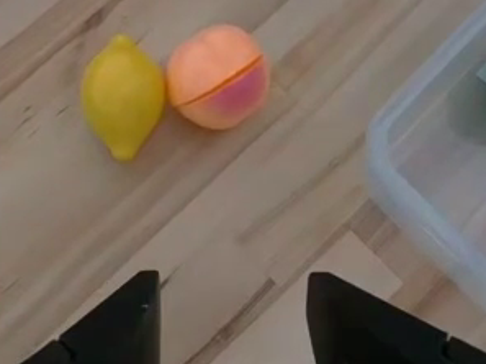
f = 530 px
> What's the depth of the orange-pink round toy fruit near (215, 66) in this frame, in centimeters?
25.8 cm
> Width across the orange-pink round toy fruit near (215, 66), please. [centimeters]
4.9 cm
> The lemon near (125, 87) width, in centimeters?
4.4 cm
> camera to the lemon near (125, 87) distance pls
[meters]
0.259 m
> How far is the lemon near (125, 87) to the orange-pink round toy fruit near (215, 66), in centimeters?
4.5 cm
